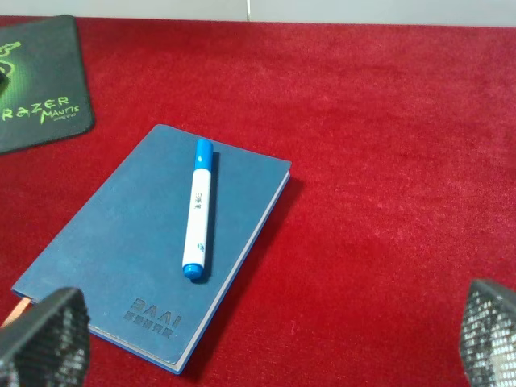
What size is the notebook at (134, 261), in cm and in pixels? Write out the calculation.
Real size: about 19.9 cm
Opposite edges: (95, 333), (203, 138)
Size in pixels = sqrt((203 - 95)^2 + (333 - 138)^2) = 223 px
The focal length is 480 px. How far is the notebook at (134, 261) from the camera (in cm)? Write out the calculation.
Distance = focal length * real size / size in pixels = 480 * 19.9 / 223 = 42.8 cm
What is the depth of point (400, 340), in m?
0.368
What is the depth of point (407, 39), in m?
0.614
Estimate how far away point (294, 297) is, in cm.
39.3
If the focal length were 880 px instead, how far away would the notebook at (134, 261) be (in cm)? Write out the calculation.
Distance = focal length * real size / size in pixels = 880 * 19.9 / 223 = 78.5 cm
